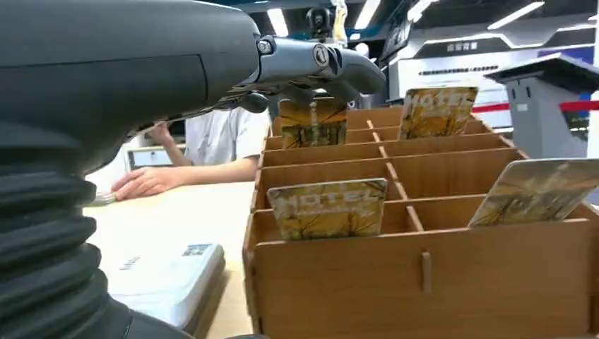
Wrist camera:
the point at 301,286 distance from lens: 157 mm.
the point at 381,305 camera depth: 157 mm.
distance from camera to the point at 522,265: 152 mm.
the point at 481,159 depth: 207 mm.
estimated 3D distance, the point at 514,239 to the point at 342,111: 125 mm.
